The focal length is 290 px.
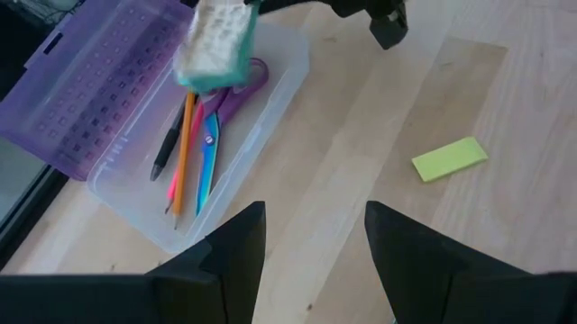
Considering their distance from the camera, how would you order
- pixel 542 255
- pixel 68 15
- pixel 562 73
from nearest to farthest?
1. pixel 542 255
2. pixel 562 73
3. pixel 68 15

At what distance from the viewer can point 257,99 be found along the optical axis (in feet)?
0.924

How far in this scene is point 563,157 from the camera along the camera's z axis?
19.8 centimetres

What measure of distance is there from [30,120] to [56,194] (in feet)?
0.278

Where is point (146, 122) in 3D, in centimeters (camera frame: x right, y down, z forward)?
(-14.2, -4.1, 28.7)

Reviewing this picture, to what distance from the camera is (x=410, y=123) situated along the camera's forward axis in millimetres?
237

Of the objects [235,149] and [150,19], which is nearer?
[235,149]

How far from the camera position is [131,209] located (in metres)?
0.254

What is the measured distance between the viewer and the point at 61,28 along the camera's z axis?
312 mm

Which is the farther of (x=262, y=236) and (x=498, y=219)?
(x=498, y=219)

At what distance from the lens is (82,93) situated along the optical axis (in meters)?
0.323

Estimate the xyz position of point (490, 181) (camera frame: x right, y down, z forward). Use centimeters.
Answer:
(14.2, 1.2, 20.5)

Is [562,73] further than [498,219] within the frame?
Yes

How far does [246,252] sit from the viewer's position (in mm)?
77

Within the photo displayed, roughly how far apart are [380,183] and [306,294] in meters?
0.101

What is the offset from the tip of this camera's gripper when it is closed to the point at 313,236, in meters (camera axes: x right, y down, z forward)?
(0.007, 0.037, 0.117)

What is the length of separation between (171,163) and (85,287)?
0.264 m

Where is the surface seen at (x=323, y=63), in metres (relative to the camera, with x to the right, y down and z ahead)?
(0.031, -0.098, 0.282)

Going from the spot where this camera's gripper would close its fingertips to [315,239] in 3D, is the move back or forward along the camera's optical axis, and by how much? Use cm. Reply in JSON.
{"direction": "forward", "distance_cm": 11.5}

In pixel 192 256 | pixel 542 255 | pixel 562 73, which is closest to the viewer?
pixel 192 256

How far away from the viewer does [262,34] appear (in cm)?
27.4

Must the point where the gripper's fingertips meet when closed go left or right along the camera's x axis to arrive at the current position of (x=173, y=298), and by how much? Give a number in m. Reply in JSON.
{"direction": "left", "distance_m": 0.027}

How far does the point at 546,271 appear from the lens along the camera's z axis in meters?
0.179

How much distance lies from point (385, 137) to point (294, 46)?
0.115 meters

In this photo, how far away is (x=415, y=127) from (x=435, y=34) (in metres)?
0.095

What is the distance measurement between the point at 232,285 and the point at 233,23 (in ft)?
0.726

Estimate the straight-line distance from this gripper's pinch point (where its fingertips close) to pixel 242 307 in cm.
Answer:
4.4
